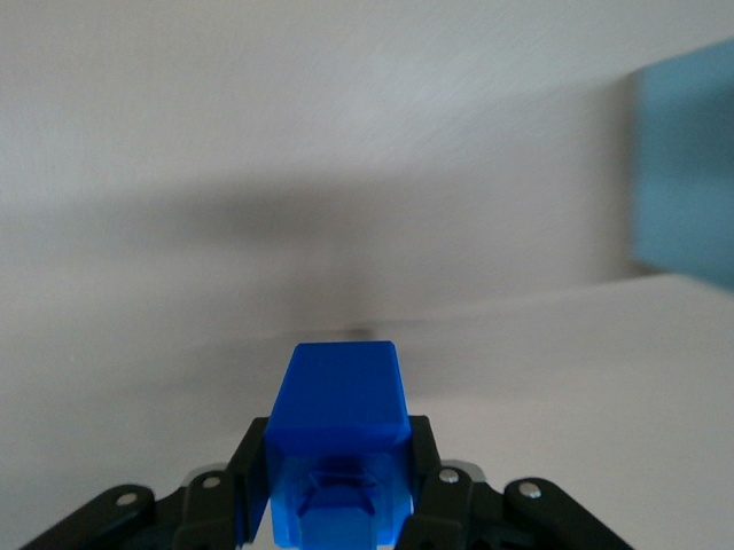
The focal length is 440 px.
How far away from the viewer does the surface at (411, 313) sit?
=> 0.225 m.
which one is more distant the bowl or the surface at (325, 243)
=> No bowl visible.
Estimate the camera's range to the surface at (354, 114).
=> 0.200 m.
